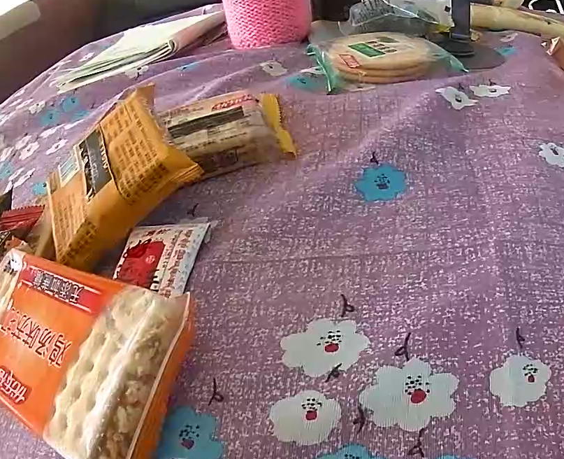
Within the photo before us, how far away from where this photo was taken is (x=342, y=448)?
0.351 ft

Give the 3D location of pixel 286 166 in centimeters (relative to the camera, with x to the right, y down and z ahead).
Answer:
(0.1, -3.1, 21.5)

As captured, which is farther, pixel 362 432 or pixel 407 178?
pixel 407 178

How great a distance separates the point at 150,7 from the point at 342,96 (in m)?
1.532

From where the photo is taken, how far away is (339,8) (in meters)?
0.413

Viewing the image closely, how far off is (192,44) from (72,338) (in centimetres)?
38.8

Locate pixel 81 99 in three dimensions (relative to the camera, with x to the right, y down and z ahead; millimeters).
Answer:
(-198, -136, 377)

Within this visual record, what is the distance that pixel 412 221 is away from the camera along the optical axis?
6.71 inches

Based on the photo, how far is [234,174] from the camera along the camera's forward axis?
0.222 metres

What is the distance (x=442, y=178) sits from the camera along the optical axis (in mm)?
189

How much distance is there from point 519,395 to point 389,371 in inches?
1.61

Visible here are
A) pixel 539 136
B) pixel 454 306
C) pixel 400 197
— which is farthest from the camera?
pixel 539 136

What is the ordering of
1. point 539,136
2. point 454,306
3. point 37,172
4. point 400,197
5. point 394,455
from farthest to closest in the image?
point 37,172 > point 539,136 > point 400,197 > point 454,306 > point 394,455

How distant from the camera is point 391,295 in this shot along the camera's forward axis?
144 millimetres

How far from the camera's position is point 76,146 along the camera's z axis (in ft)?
0.724

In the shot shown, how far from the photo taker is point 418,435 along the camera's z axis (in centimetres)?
10.5

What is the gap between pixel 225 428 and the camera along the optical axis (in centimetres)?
11.9

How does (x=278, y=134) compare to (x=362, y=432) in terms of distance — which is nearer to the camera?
(x=362, y=432)

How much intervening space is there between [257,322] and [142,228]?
7.7 centimetres

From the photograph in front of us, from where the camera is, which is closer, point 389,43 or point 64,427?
point 64,427

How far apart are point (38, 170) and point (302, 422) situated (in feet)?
0.966

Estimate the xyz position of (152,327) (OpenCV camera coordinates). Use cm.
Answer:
(-3.9, 2.7, 12.3)

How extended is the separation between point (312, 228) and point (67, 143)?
25.0cm
